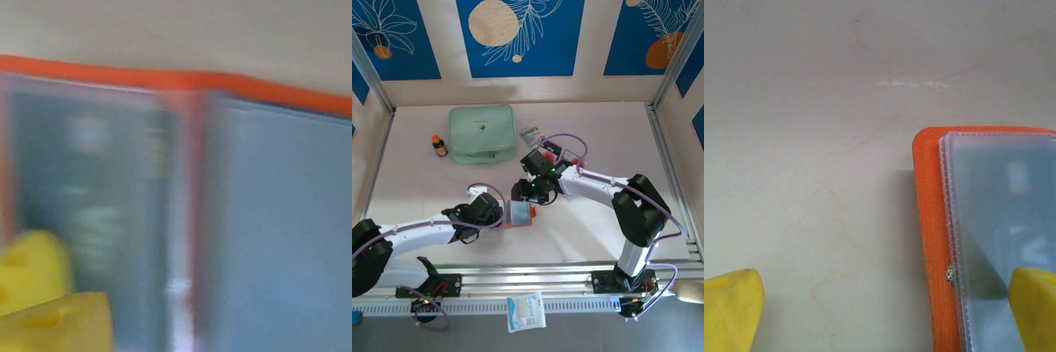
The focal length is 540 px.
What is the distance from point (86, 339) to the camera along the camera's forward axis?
86 millimetres

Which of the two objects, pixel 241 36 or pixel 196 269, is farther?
pixel 196 269

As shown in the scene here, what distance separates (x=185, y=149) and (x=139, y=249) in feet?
0.117

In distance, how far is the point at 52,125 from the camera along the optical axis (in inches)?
6.35

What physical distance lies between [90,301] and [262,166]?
0.066 meters

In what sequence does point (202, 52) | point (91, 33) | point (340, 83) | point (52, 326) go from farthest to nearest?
point (91, 33), point (202, 52), point (340, 83), point (52, 326)

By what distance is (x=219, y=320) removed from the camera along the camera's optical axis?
0.164 meters

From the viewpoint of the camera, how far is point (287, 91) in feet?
0.452

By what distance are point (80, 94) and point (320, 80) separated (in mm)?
67

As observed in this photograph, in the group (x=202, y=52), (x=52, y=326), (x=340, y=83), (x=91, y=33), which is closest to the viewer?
(x=52, y=326)

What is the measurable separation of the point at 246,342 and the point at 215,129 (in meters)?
0.064

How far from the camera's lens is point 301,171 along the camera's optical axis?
13.5cm

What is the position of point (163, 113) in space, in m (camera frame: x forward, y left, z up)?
(0.147, 0.003, 0.017)

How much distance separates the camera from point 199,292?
6.53 inches

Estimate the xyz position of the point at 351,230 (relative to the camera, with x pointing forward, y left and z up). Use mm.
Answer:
(131, -44, -14)

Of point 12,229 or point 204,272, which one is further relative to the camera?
point 12,229

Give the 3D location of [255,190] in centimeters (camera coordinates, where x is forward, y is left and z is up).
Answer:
(14.4, -2.1, -0.4)

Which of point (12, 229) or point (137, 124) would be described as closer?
point (137, 124)

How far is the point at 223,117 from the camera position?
0.143 metres

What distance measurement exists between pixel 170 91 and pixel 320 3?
47 millimetres

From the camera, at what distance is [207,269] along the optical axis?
6.32 inches

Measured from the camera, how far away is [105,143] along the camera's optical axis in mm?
156

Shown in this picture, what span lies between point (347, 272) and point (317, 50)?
57 mm
